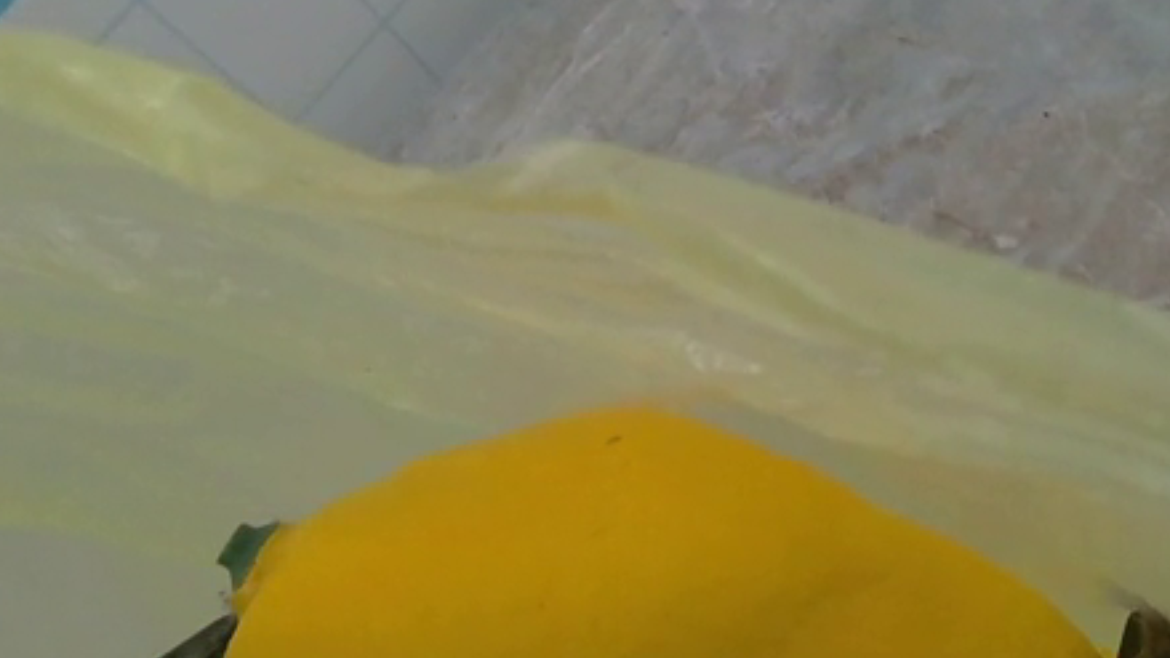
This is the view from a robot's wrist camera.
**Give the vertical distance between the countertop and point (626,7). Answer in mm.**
Relative to the countertop, the height of point (626,7) is 0 mm.

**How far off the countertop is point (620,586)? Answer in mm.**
Measured up from the countertop, point (620,586) is at 222 mm.

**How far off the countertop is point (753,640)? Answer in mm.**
Measured up from the countertop, point (753,640) is at 217 mm.

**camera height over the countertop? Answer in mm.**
The camera is 292 mm above the countertop.

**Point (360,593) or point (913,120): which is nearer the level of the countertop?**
The one that's lower is point (913,120).

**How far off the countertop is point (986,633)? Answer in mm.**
Measured up from the countertop, point (986,633) is at 206 mm.

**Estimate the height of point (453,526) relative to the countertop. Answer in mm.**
Relative to the countertop, the height of point (453,526) is 226 mm.

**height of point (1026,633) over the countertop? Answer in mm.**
Measured up from the countertop, point (1026,633) is at 204 mm.

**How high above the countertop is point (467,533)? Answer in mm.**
Point (467,533) is 226 mm above the countertop.

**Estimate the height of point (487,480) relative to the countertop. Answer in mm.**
Point (487,480) is 223 mm above the countertop.

